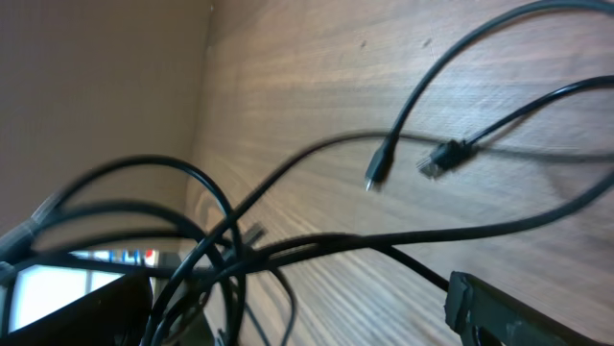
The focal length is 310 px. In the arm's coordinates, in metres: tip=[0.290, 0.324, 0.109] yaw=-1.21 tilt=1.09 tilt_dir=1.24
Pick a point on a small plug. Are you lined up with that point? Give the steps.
Small plug: pixel (453, 153)
Going straight down, the gripper lands at: (497, 262)
Offset right in the picture ~ -0.018 m
Offset up in the picture ~ 0.061 m
Picture right, in the arm's axes = (cos(yaw), sin(yaw)) = (cos(-1.21), sin(-1.21)) = (0.353, -0.936)
Picture up, in the arm's axes = (-sin(yaw), cos(yaw)) = (0.936, 0.353)
Move = offset right * picture right + offset up * picture up = -0.018 * (0.353, -0.936) + 0.061 * (0.936, 0.353) = (0.051, 0.038) m
Target = tip + move = (0.290, 0.324) + (0.051, 0.038) = (0.341, 0.362) m
Distance to move = sqrt(0.051**2 + 0.038**2) = 0.064 m
Lined up (within 0.02 m)? 0.064 >= 0.02, so no
